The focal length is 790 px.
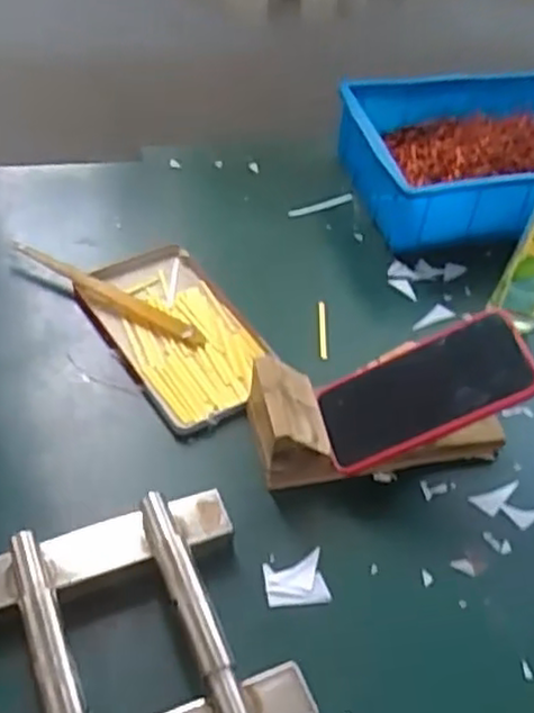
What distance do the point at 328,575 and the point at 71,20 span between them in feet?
4.068

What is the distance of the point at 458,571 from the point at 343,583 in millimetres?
87

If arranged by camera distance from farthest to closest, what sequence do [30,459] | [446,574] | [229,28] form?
1. [229,28]
2. [30,459]
3. [446,574]

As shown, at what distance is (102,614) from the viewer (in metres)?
0.531

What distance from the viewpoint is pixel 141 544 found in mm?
548

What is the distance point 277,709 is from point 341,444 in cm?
20.1

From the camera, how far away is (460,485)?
633mm

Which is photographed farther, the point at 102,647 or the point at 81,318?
the point at 81,318

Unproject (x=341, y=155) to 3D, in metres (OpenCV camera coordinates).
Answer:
(0.082, -0.221, 0.877)

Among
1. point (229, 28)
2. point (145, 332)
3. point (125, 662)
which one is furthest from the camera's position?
point (229, 28)

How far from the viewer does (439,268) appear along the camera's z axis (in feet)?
2.647

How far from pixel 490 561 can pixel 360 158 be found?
46.7cm

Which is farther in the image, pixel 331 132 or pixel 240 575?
pixel 331 132

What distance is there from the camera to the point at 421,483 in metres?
0.631

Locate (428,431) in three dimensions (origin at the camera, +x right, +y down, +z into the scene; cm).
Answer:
(11.9, 5.5, 58.2)

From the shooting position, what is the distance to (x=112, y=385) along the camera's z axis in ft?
2.180

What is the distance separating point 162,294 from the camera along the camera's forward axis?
74.3cm

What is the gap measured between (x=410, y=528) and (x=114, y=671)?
0.243 metres

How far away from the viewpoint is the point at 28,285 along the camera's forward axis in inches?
29.07

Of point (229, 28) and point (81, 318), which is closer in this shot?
point (81, 318)

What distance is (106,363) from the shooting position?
677 mm

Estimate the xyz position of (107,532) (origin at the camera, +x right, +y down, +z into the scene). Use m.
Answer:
(-0.111, 0.123, 0.546)

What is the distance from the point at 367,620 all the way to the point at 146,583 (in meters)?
0.157
